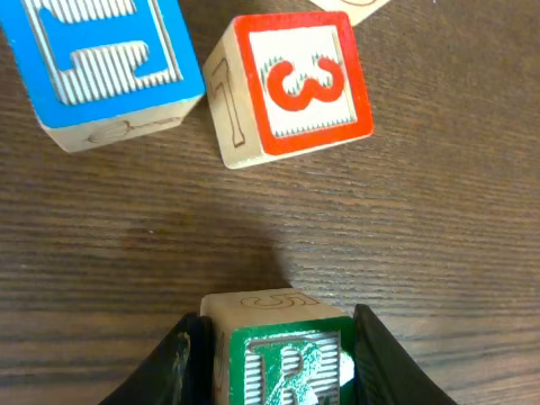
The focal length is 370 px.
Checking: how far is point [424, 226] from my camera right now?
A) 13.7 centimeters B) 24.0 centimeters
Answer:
A
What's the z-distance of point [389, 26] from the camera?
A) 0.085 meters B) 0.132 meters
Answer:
B
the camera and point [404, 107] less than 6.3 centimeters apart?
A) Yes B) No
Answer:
B
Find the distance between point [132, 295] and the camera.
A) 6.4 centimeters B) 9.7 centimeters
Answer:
B
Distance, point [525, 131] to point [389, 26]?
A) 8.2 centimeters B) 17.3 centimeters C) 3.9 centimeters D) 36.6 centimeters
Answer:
A
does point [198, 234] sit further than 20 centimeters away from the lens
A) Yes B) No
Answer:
B
